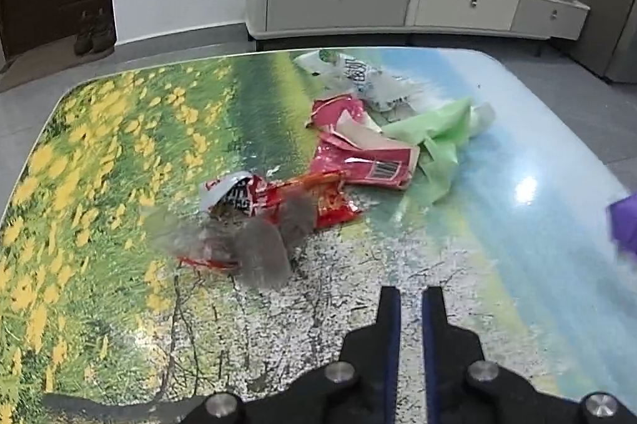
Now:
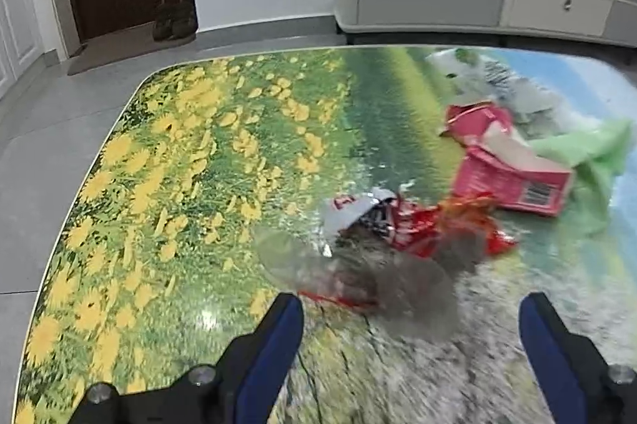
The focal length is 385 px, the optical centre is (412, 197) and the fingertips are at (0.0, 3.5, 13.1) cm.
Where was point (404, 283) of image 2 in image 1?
[254, 245]
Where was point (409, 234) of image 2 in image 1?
[264, 207]
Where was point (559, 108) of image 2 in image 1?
[417, 96]
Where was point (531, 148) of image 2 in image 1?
[383, 131]
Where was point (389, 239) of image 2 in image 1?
[249, 213]
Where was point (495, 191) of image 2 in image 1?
[344, 169]
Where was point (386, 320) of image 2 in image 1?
[245, 277]
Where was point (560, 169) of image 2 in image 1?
[404, 146]
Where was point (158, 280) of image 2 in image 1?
[76, 261]
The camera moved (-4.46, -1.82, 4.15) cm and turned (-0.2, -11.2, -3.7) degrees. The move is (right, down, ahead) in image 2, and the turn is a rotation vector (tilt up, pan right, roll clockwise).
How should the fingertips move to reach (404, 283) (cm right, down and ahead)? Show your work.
Same point in image 1: (254, 245)
Lens distortion: too large to triangulate
Depth by eye ≈ 19.5 cm
Right of the camera = (x - centre x) × depth / focal length = (404 - 412) × 19.5 / 385 = -0.4 cm
Down from the camera = (y - centre y) × depth / focal length = (283 - 197) × 19.5 / 385 = 4.4 cm
From the fingertips = (right, down, depth) - fingertips = (-0.4, 4.4, 19.5) - (0.0, 3.5, 13.1) = (-0.4, 0.9, 6.4) cm
Between the fingers? no
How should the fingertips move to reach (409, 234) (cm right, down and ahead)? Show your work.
Same point in image 1: (264, 207)
Lens distortion: too large to triangulate
Depth by eye ≈ 19.9 cm
Right of the camera = (x - centre x) × depth / focal length = (409 - 412) × 19.9 / 385 = -0.2 cm
Down from the camera = (y - centre y) × depth / focal length = (234 - 197) × 19.9 / 385 = 1.9 cm
From the fingertips = (right, down, depth) - fingertips = (-0.2, 1.9, 19.9) - (0.0, 3.5, 13.1) = (-0.2, -1.6, 6.8) cm
Between the fingers? no
